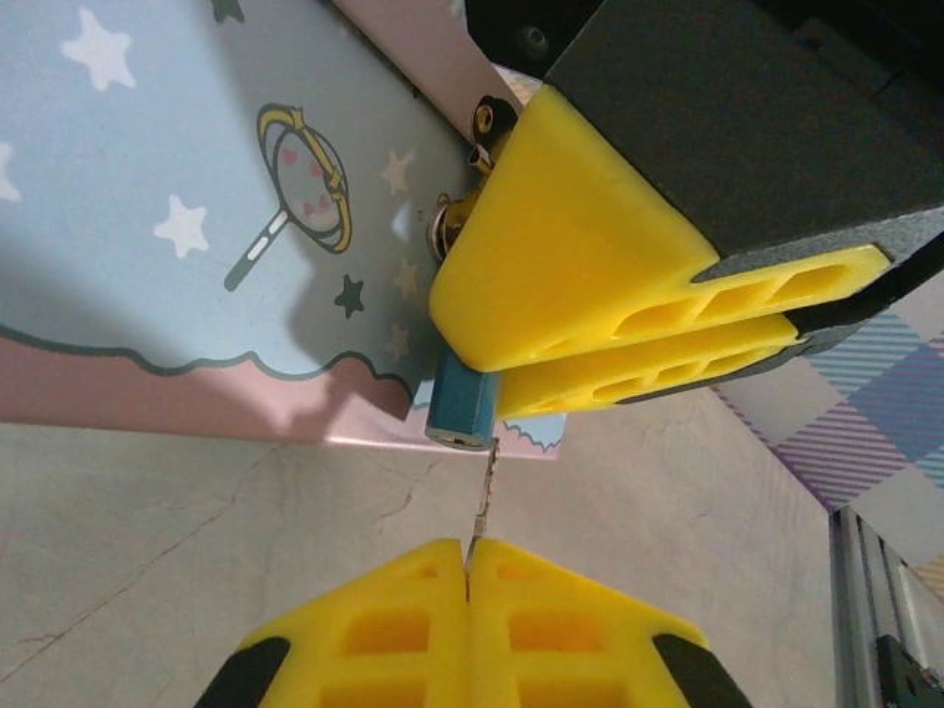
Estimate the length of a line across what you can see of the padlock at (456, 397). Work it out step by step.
Physical span ≈ 1.1 cm
Edge pixels: (431, 393), (496, 404)
Apparent span = sqrt((496 - 431)^2 + (404 - 393)^2) = 66 px
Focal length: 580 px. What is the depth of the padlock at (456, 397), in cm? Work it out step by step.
Depth = focal length * physical span / apparent span = 580 * 1.1 / 66 = 9.7 cm
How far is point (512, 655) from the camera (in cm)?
6.1
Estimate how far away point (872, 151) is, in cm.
7.2
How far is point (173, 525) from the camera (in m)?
0.173
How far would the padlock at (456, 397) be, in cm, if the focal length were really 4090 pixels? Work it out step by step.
Depth = focal length * physical span / apparent span = 4090 * 1.1 / 66 = 68.2 cm
